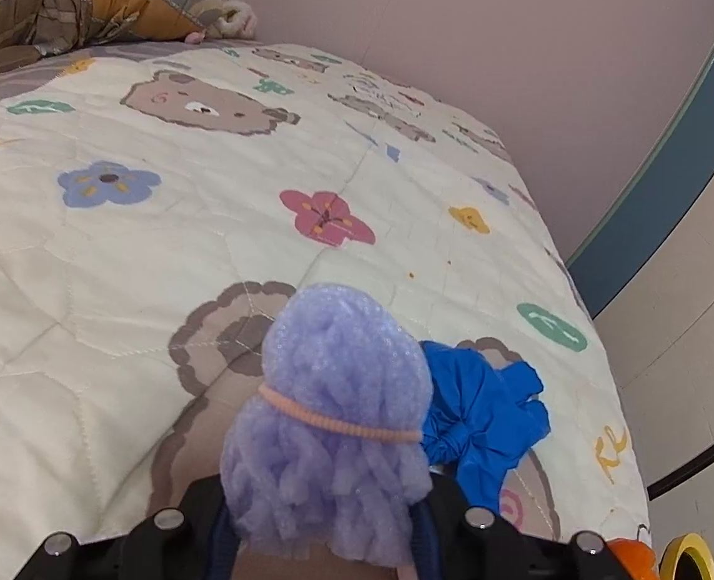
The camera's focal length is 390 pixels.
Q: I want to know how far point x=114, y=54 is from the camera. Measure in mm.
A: 650 millimetres
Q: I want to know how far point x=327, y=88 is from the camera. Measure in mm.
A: 769 millimetres
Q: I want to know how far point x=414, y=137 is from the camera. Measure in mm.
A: 704 millimetres
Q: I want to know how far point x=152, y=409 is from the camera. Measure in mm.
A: 137 millimetres
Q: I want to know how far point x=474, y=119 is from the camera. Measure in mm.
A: 1268 millimetres
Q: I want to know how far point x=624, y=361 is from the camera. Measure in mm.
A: 1077 millimetres
